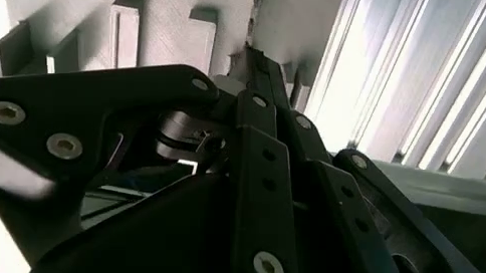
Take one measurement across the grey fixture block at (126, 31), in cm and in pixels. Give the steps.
Real size ≈ 1.7 cm
Opposite edges: (111, 31), (139, 31)
Size in pixels = 139 − 111 = 28 px
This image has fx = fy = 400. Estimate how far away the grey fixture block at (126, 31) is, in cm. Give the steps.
Distance from the camera = focal length × real size ÷ size in pixels = 400 × 1.7 ÷ 28 = 24.3 cm
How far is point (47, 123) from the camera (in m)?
0.079
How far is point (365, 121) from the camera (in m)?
0.295
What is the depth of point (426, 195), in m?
0.330
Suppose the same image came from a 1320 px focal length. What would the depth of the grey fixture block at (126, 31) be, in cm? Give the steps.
Distance from the camera = focal length × real size ÷ size in pixels = 1320 × 1.7 ÷ 28 = 80.1 cm
